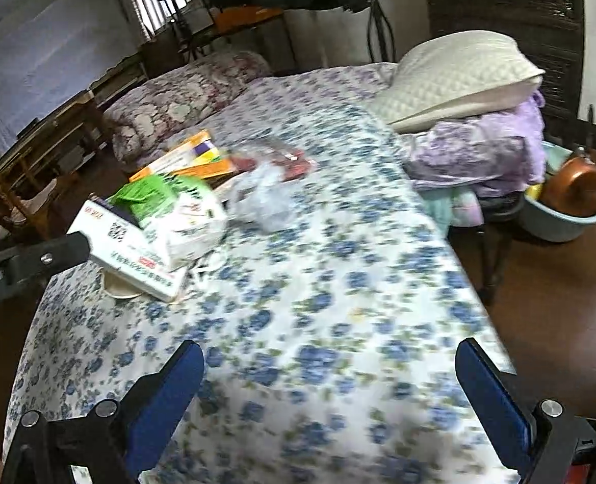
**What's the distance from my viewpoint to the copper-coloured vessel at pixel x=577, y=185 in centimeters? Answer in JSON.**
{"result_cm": 55.9}

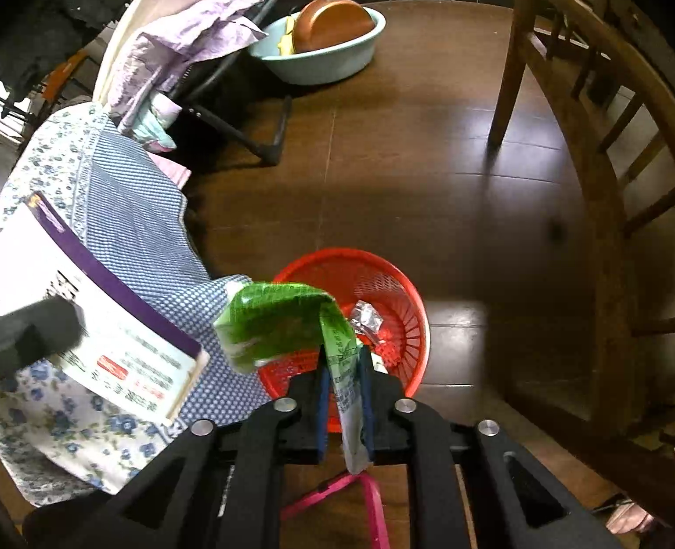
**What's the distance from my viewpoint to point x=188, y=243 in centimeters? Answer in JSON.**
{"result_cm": 42.9}

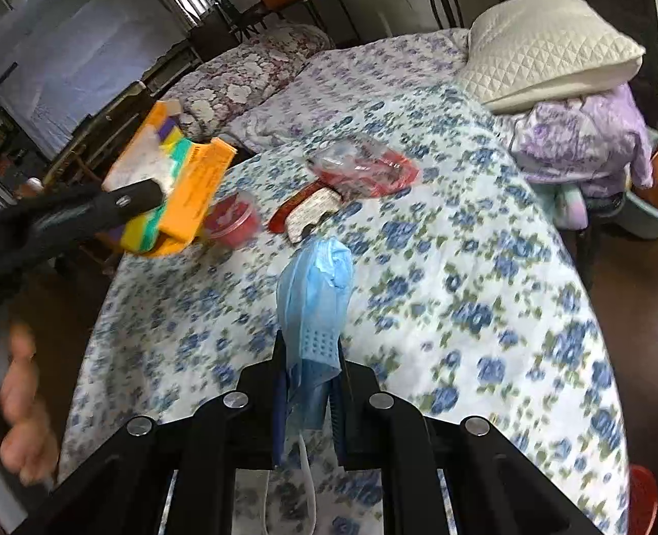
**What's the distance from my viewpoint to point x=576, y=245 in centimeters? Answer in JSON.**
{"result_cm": 47.8}

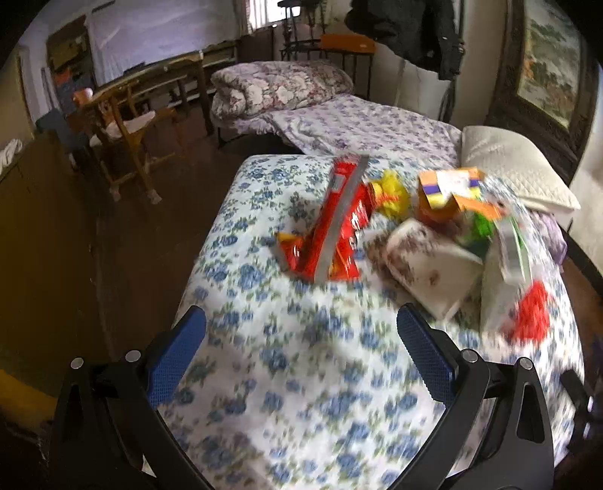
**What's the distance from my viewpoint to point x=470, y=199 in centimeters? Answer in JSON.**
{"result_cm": 18.2}

